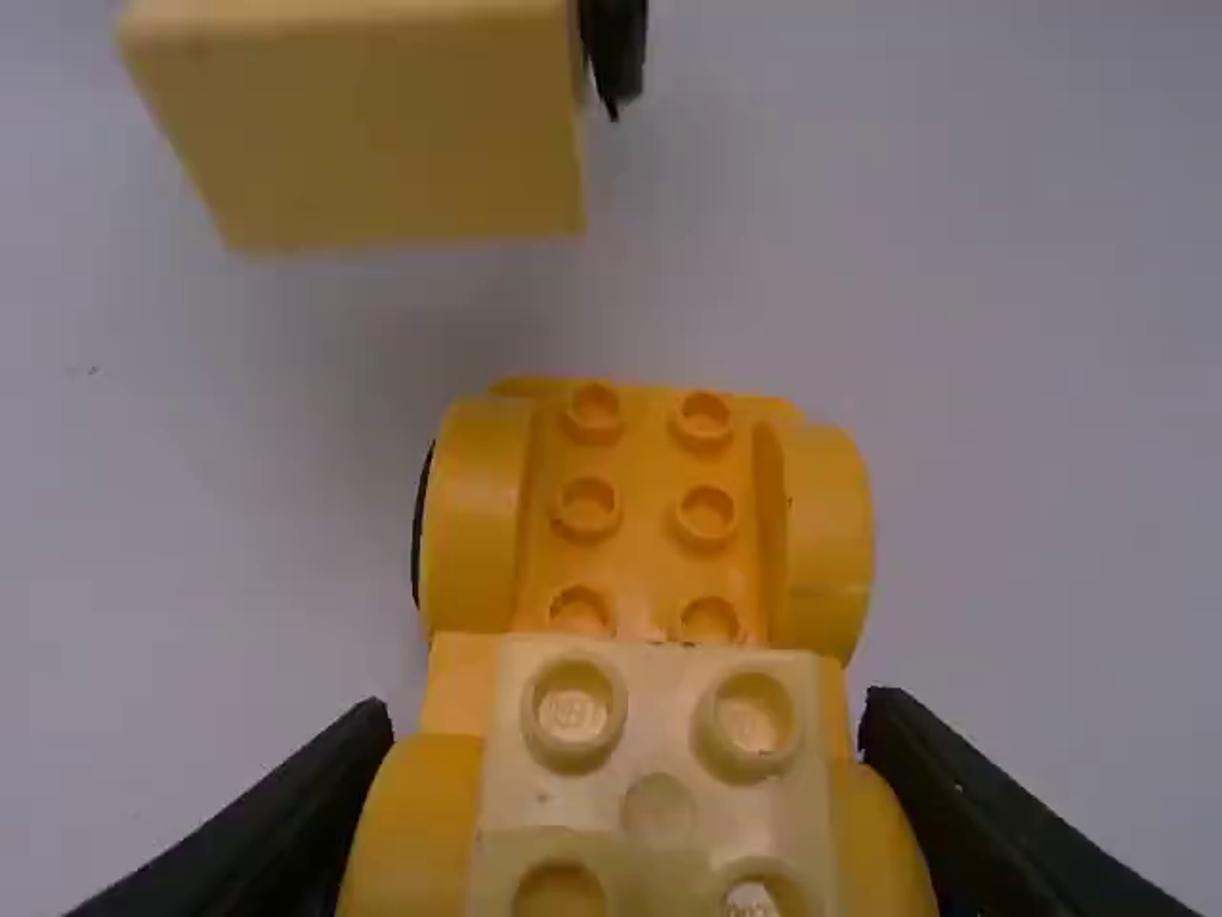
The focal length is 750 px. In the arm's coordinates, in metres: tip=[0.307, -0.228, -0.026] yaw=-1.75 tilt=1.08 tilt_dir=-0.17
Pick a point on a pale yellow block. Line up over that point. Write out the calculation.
Pale yellow block: pixel (659, 767)
Spot straight below the gripper: (631, 736)
Offset right in the image: about 0.003 m
Offset up in the image: about -0.010 m
Image right, in the arm's axes = (cos(yaw), sin(yaw)) = (cos(-1.75), sin(-1.75)) = (-0.178, -0.984)
Image up, in the arm's axes = (-sin(yaw), cos(yaw)) = (0.984, -0.178)
Move = offset right * image right + offset up * image up = 0.003 * (-0.178, -0.984) + (-0.010) * (0.984, -0.178) = (-0.010, -0.001) m
New position = tip + move = (0.307, -0.228) + (-0.010, -0.001) = (0.297, -0.229) m
Distance to move = sqrt((-0.010)^2 + (-0.001)^2) = 0.010 m
Lined up before moving (within 0.02 m)? 0.010 < 0.02, so yes
